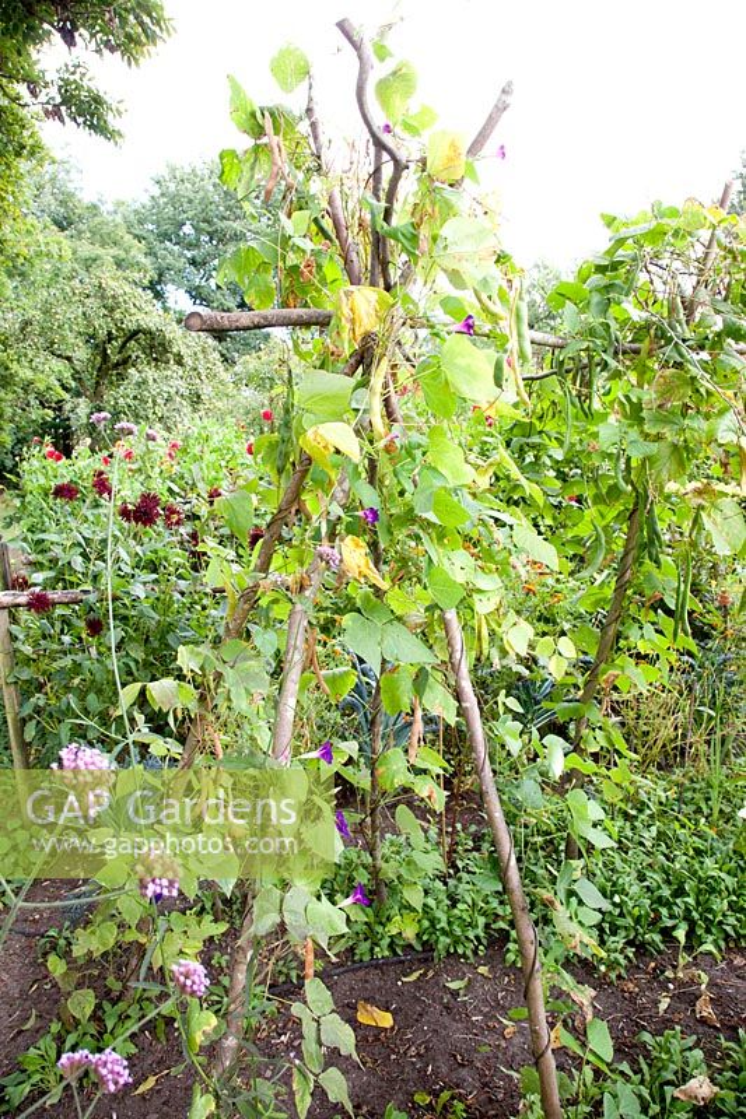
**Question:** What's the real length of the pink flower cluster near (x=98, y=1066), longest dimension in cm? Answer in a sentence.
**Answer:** At full length, the pink flower cluster near (x=98, y=1066) measures close to 6.0 centimetres.

